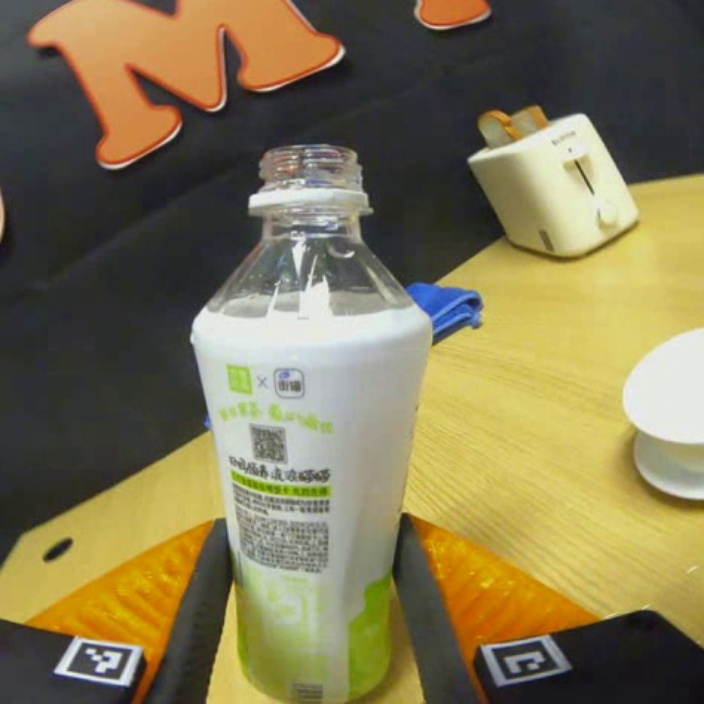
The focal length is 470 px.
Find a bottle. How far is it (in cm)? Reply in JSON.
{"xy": [312, 434], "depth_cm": 10.0}
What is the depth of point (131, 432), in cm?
60.0
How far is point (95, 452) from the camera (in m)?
0.59
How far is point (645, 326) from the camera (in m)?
0.31
